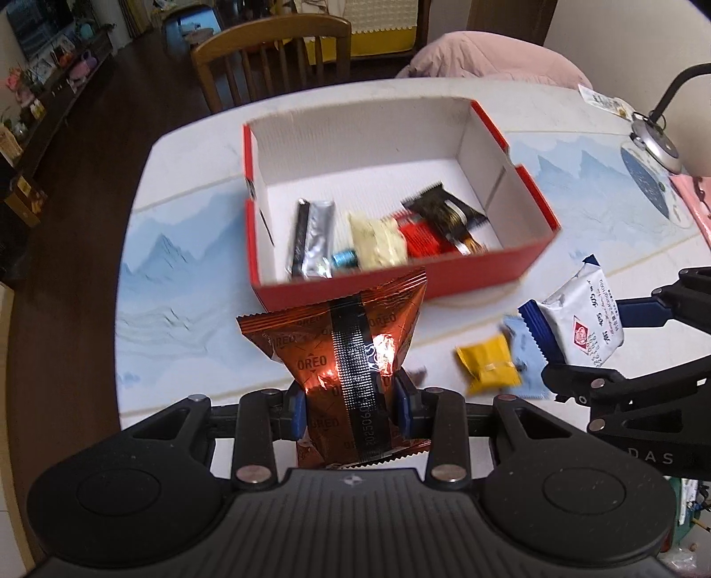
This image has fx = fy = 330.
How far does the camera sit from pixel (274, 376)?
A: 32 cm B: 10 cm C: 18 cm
A
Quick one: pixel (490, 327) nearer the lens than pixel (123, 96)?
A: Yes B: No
A
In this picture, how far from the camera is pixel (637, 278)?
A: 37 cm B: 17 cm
A
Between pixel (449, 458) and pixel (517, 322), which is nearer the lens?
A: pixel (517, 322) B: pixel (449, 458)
B
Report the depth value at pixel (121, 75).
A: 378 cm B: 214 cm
B
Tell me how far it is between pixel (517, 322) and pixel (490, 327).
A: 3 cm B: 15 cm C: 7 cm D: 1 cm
A
